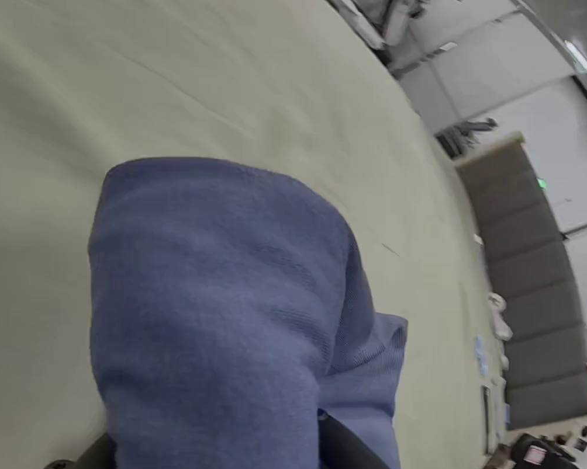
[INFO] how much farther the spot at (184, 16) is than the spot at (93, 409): 13.5cm.
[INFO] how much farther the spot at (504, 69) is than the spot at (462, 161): 107.0cm.
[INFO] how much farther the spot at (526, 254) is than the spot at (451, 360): 62.4cm.
